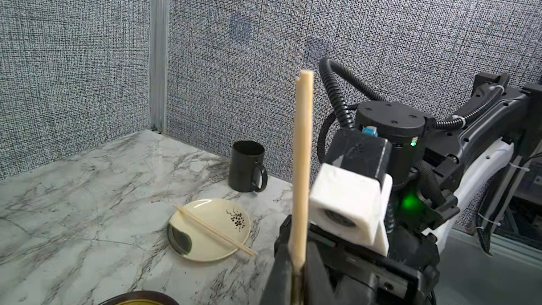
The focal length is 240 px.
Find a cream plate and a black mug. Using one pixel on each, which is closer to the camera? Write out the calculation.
Cream plate: at (191, 240), depth ≈ 43.0 cm
Black mug: at (244, 182), depth ≈ 58.0 cm
Depths: 43.0 < 58.0
Closer: cream plate
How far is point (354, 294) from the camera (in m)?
0.141
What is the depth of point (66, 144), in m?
0.590
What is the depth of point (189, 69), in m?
0.768
